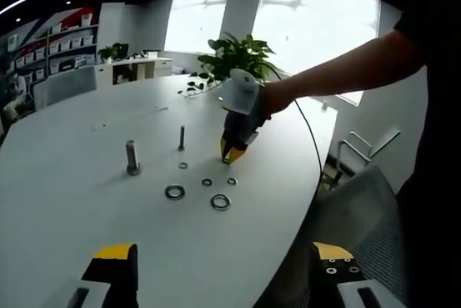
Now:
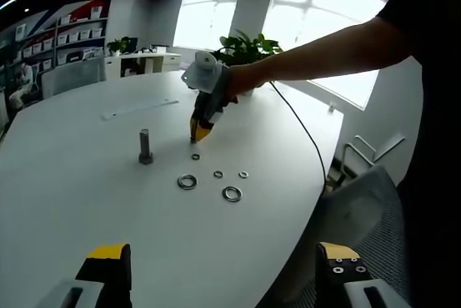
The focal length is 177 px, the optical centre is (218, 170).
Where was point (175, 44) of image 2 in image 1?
[166, 49]
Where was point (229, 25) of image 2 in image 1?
[219, 27]
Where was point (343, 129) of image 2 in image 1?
[337, 126]
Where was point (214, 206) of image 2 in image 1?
[203, 215]
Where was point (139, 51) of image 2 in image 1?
[131, 57]
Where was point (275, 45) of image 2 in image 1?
[264, 45]
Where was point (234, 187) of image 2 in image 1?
[223, 194]
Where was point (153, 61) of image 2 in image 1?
[145, 66]
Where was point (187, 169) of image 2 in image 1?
[174, 178]
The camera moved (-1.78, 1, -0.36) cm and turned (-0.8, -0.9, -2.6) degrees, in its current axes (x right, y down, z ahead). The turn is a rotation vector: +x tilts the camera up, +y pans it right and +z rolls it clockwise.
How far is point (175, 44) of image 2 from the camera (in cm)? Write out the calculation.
In image 1: (166, 49)
Lens distortion: too large to triangulate
Depth ~ 324.8 cm
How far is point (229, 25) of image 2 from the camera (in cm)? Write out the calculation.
In image 1: (219, 27)
Lens distortion: too large to triangulate
Depth ~ 234.5 cm
